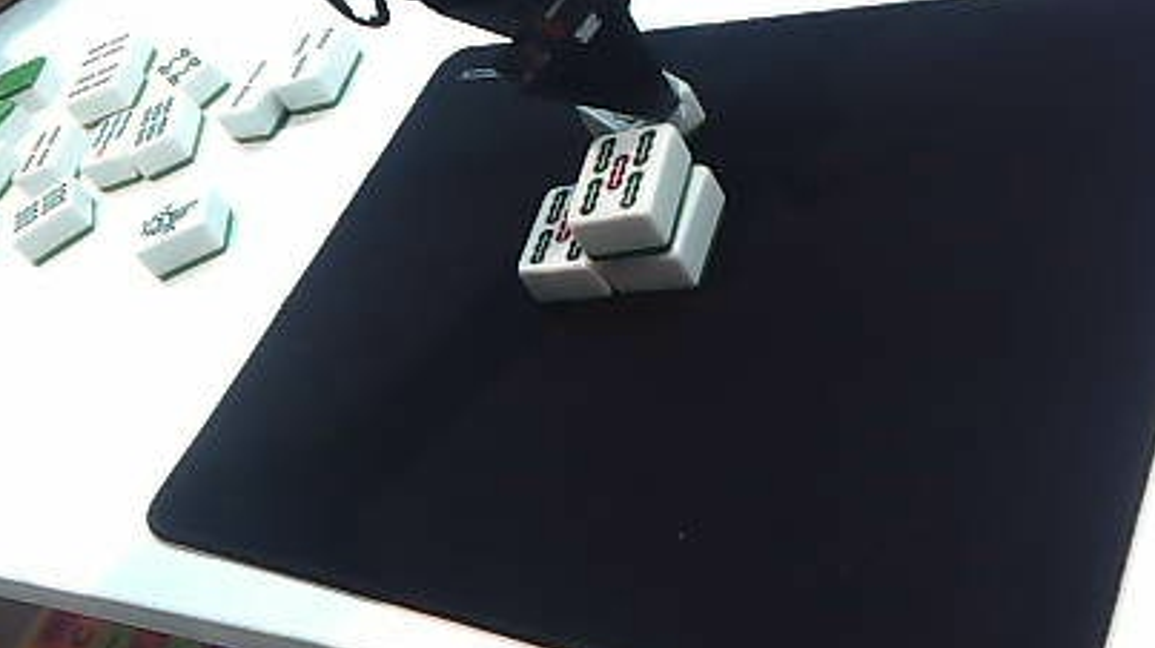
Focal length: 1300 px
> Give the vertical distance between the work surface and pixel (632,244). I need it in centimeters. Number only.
3.2
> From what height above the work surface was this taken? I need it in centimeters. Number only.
32.2
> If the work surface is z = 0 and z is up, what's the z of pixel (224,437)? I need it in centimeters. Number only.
0.0
